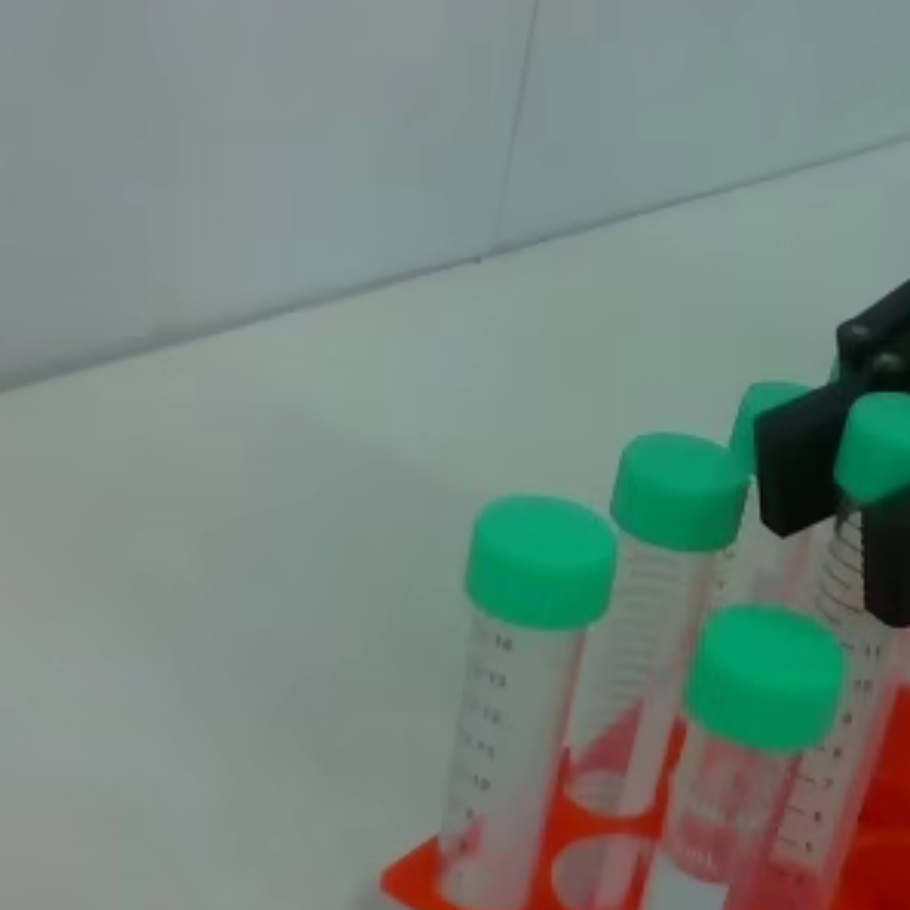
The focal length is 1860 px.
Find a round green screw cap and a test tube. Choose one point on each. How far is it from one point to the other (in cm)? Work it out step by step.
Round green screw cap: at (540, 549), depth ≈ 24.7 cm
Test tube: at (767, 681), depth ≈ 23.9 cm
Gap in the image plane ≈ 3.5 cm
Depth gap = 24.7 − 23.9 = 0.8 cm
Total distance = √(gap in the image plane² + depth gap²) = √(3.5² + 0.8²) = 3.6 cm
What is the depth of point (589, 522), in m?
0.256
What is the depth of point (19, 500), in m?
0.430
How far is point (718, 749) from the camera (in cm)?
24.5
